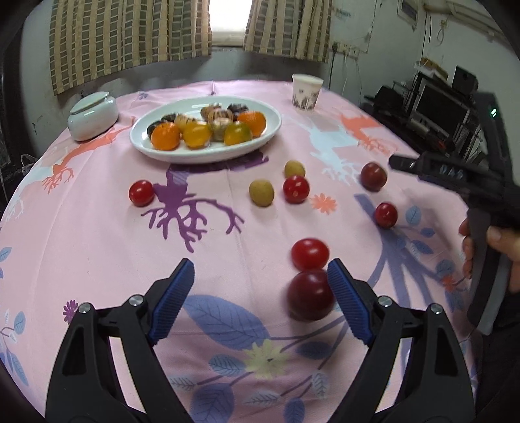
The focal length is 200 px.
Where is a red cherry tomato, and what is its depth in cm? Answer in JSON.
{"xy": [309, 254], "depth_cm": 15.3}
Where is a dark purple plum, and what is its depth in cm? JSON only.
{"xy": [310, 295], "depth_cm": 11.8}
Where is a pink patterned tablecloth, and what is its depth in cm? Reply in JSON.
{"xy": [97, 260], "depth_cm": 14.5}
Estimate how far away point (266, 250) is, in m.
0.178
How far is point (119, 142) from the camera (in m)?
0.288
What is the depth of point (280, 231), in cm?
19.3
